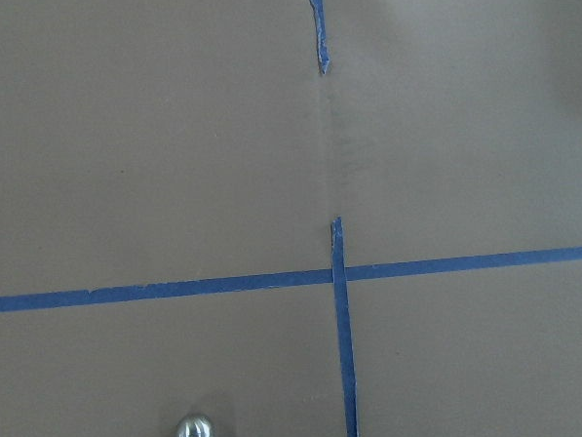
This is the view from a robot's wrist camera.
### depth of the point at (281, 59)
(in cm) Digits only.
33.1

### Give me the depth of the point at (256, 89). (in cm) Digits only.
32.6

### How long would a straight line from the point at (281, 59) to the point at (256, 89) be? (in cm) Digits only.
2.9

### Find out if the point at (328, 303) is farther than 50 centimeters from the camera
no

